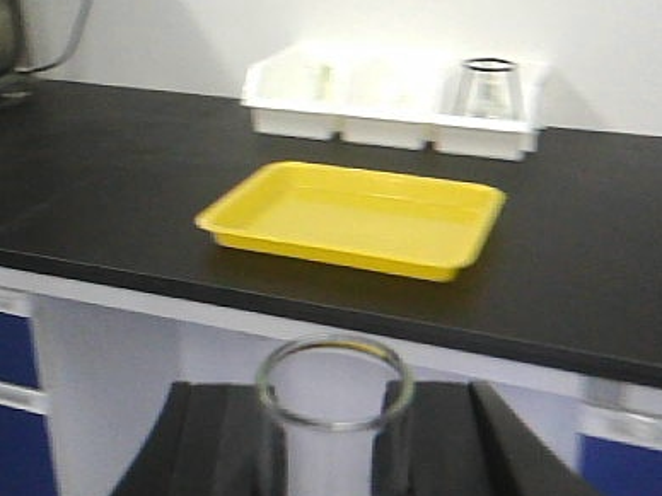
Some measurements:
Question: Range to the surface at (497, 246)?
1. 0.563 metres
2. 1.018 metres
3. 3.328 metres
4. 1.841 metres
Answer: 2

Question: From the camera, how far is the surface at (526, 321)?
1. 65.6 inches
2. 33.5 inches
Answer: 2

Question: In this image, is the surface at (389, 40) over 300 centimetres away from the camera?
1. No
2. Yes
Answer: 1

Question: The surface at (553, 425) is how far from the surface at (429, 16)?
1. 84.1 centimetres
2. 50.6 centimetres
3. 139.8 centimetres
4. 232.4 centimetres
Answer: 1

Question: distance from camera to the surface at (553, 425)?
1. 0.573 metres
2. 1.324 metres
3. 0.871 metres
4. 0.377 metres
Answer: 3

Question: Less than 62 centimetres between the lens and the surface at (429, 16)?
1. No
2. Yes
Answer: 1

